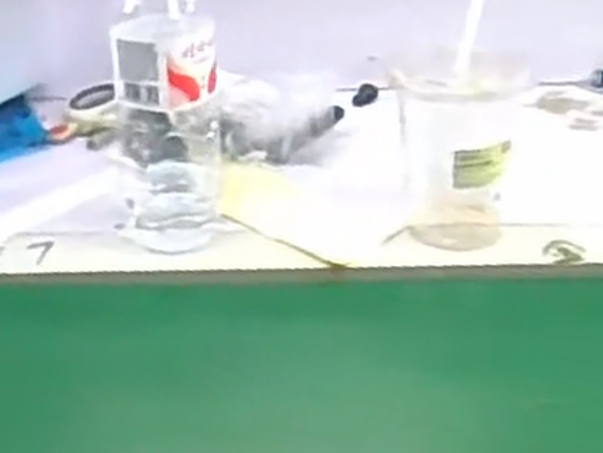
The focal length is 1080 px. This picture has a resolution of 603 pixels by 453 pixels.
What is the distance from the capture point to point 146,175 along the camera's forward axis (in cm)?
75.0

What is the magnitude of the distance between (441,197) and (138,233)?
0.215 m

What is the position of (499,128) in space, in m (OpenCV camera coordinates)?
(0.161, -0.080, 0.886)

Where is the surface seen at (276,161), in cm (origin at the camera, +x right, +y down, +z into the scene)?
(-1.9, -5.1, 83.9)

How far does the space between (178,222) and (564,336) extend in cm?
36.7

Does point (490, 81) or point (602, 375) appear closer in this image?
point (490, 81)

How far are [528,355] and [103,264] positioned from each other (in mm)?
388

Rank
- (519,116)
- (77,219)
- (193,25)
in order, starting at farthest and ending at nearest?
(519,116)
(77,219)
(193,25)

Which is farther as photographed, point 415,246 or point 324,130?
point 324,130

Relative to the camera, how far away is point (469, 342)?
942 millimetres

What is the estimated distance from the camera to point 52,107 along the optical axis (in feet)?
3.085

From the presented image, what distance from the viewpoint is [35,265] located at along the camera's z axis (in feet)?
2.392

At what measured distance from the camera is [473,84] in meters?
0.689

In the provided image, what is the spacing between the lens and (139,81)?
2.237ft

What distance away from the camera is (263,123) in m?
0.837

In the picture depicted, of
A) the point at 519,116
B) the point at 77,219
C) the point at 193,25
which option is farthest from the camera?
the point at 519,116

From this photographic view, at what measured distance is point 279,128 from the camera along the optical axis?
838mm

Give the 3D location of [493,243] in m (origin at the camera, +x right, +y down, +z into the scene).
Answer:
(0.130, 0.011, 0.741)

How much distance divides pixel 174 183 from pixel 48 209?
0.397ft

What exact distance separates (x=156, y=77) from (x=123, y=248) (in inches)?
5.25

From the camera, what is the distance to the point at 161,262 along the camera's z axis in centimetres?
73.5

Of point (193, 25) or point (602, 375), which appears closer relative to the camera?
point (193, 25)

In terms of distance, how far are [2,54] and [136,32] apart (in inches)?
11.20
